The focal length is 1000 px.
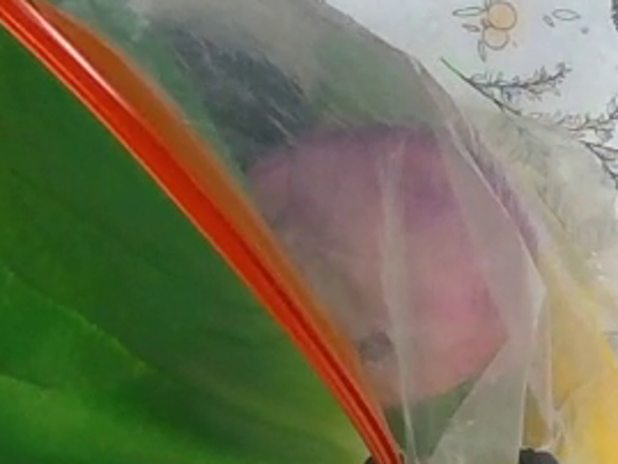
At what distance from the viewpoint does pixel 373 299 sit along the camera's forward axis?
14.6cm

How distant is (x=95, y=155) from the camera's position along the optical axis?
0.434ft

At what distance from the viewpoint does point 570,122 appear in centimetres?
33.5

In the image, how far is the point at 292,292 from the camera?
13.0cm

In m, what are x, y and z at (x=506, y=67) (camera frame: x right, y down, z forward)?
(0.068, -0.055, 0.339)

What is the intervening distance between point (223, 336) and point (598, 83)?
0.753ft

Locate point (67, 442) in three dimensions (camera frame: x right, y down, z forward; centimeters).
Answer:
(-3.3, 2.9, 14.1)

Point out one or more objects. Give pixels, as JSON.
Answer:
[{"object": "orange-red zipper", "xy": [173, 157]}, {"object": "yellow banana", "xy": [589, 416]}]

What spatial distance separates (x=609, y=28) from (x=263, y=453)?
0.239 metres

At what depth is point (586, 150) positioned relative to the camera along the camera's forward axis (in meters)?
0.333

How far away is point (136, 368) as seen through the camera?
0.144 m

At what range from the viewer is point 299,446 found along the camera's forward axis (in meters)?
0.155

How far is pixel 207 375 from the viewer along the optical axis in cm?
14.7
